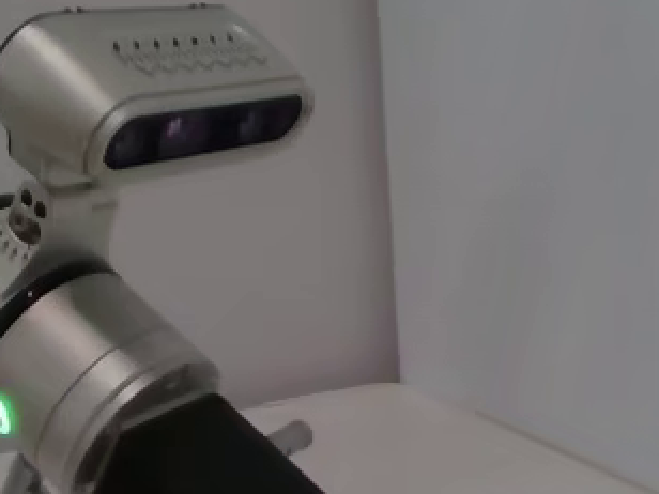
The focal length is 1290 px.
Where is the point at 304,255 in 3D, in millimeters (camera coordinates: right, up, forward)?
(-19, -7, 1009)

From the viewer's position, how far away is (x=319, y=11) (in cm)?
98.7

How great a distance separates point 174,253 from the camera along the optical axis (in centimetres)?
95.6

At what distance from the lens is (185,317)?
0.97 metres

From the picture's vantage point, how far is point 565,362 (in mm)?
837

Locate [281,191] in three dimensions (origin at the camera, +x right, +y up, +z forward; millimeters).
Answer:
(-37, 43, 992)

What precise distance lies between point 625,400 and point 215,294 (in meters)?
0.33

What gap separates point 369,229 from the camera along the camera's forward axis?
1034mm

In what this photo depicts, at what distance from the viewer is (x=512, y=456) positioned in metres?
0.84

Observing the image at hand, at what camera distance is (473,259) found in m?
0.92

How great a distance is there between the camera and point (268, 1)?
3.167ft

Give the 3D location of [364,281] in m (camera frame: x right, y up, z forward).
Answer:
(0.028, -0.028, 1.039)

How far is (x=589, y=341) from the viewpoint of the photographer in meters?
0.82
